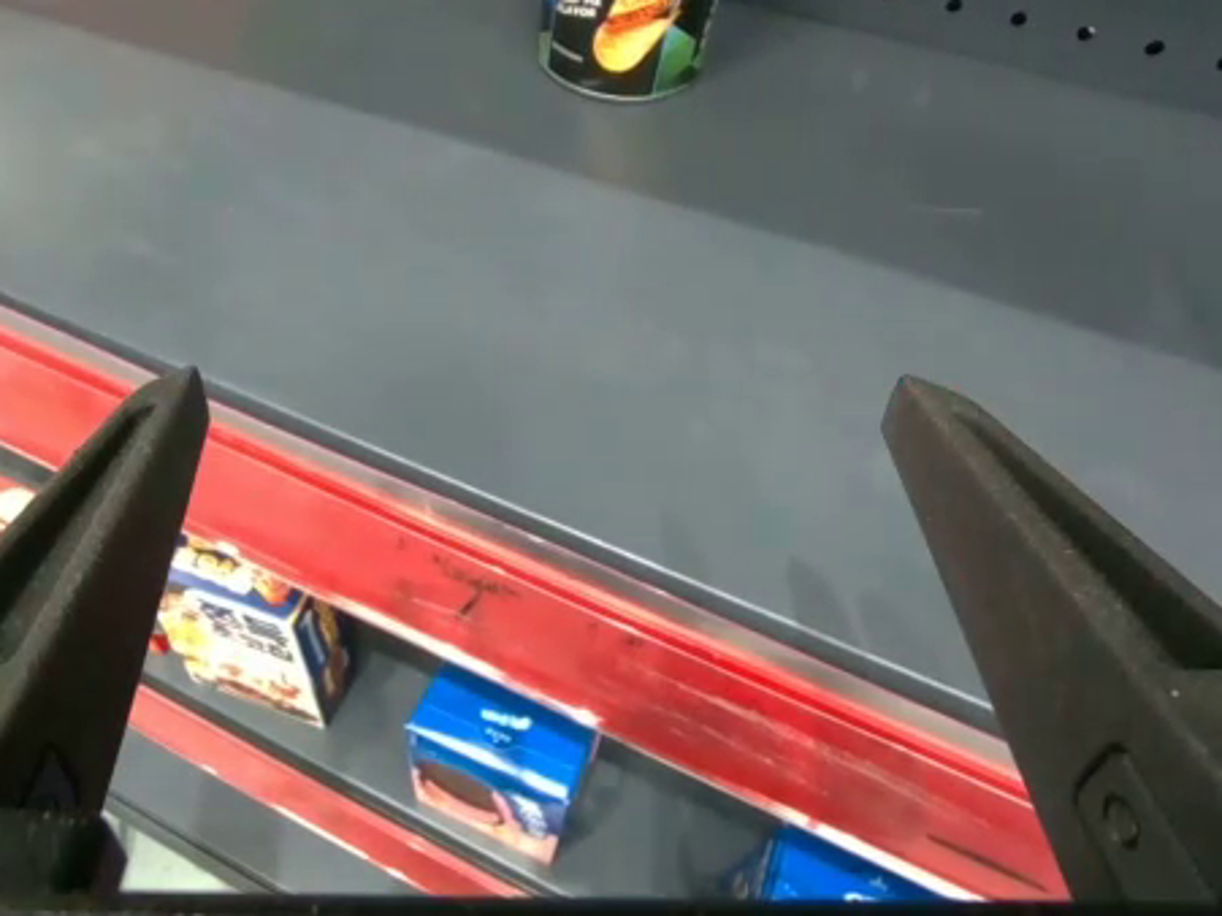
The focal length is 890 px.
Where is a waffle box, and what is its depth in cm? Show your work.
Position in the image: (502, 754)
Edge pixels: (412, 720), (573, 799)
Span in the image = √((573 − 412)² + (799 − 720)²) = 179 px
True span ≈ 9.3 cm
Depth = focal length × true span / span in the image = 890 × 9.3 / 179 = 46.2 cm
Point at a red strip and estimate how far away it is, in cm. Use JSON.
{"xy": [705, 708], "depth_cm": 24.9}
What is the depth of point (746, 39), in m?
0.41
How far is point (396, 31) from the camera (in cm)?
39.4
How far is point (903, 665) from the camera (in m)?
0.23
